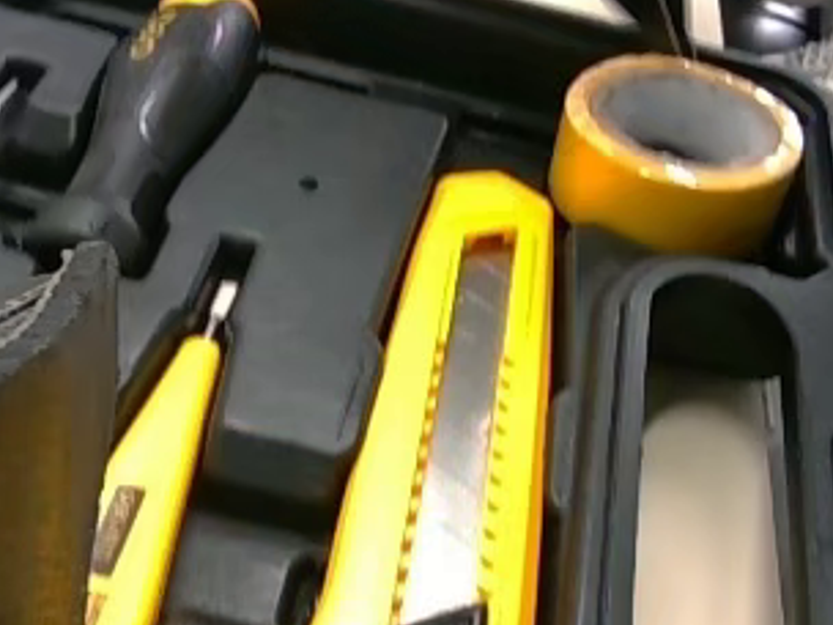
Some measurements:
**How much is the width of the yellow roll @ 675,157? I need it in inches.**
I'd put it at 1.8 inches.

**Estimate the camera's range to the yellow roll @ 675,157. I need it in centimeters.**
Roughly 22.3 centimeters from the viewpoint.

